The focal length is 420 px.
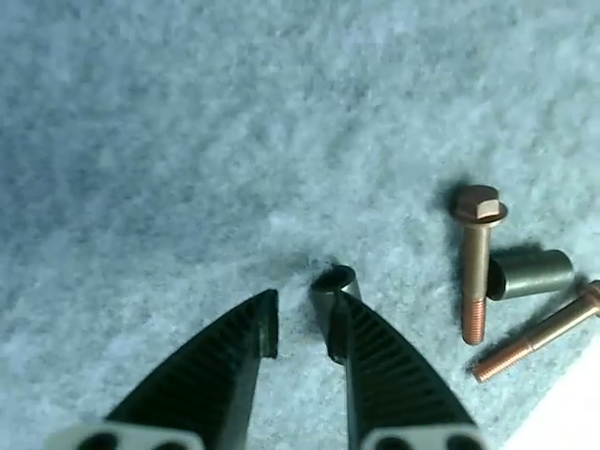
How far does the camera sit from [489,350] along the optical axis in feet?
0.679

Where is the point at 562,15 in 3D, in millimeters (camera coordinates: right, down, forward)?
(91, -76, 151)

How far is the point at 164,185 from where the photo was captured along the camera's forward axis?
130 mm

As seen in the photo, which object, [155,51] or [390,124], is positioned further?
[390,124]

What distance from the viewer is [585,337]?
0.228m

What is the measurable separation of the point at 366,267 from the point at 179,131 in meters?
0.085

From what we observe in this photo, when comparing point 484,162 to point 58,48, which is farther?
point 484,162

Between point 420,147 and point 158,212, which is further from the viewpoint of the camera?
point 420,147

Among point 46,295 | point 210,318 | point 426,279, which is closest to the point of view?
point 46,295

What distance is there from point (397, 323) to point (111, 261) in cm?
11.5

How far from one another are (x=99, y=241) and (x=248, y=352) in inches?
2.47

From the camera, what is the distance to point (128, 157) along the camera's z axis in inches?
4.89

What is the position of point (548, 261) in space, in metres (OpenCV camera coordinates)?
(0.101, 0.015, 0.179)

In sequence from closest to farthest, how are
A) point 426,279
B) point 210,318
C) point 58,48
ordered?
point 58,48 < point 210,318 < point 426,279

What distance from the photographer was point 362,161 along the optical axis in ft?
0.486

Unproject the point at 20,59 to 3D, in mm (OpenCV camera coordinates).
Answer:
(-74, -42, 108)

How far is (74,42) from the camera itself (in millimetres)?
110

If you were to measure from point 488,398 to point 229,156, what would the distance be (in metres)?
0.186

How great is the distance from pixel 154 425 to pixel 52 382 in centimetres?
8.9

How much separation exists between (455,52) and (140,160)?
0.356ft

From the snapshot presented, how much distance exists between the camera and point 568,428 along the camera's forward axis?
0.259 meters

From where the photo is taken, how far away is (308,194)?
0.480 ft

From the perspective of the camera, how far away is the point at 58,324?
136 millimetres
